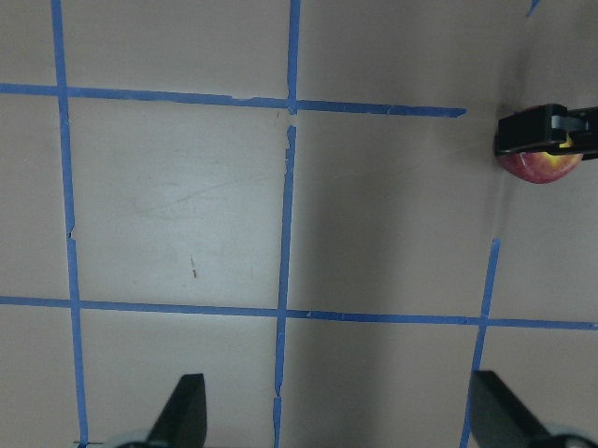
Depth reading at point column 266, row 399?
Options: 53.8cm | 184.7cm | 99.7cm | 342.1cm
53.8cm
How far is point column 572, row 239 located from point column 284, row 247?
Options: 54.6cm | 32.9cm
32.9cm
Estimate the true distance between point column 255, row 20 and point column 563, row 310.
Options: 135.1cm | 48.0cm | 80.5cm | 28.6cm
48.0cm
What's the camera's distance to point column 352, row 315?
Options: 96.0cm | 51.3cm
51.3cm
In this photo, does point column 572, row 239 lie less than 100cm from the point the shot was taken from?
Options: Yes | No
Yes
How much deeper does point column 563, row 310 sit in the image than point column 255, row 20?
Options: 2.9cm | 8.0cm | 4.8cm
8.0cm
